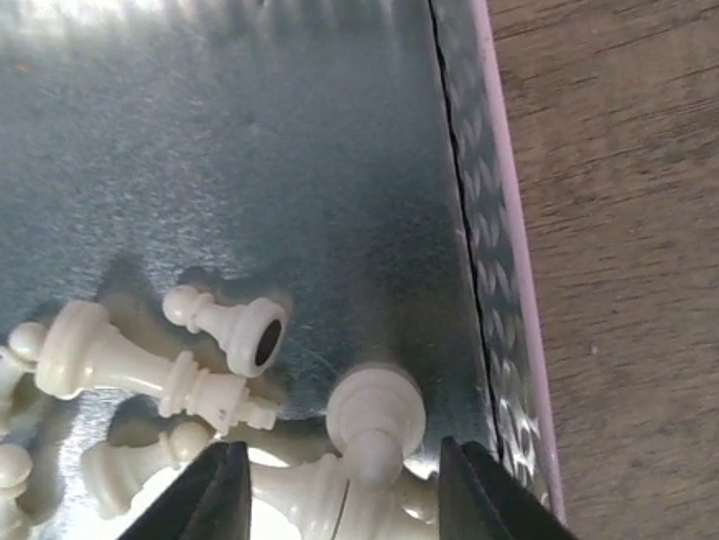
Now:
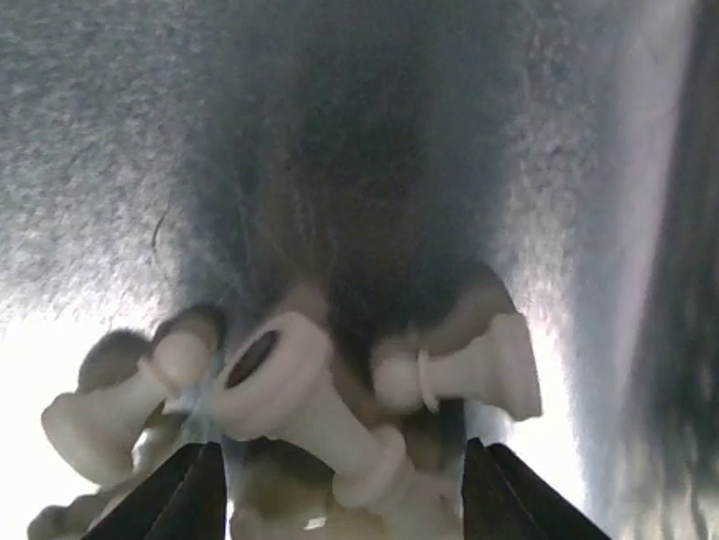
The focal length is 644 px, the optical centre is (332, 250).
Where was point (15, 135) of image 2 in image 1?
out of view
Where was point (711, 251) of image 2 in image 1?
[393, 164]
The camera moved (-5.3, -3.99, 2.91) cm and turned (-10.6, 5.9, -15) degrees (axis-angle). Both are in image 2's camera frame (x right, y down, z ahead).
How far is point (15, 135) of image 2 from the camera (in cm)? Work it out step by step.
Same point in image 1: out of view, so can't triangulate
Depth by eye ≈ 9.5 cm
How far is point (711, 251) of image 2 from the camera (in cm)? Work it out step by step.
Same point in image 1: (393, 164)
Lens distortion: small
With the camera's turn undone = (393, 164) rotated by (10.6, -5.9, 15) degrees = (365, 51)
Disparity in x = 365 - 711 = -346 px
Pixels from centre = 365 - 332 = 33 px
Depth = (focal length × move right - pixels from centre × move ahead) / disparity = (644 × (-5.3) - 33 × 2.91) / (-346) = (-3413.2 - 96.03) / (-346) = -3509.23 / (-346) = 10.1 cm
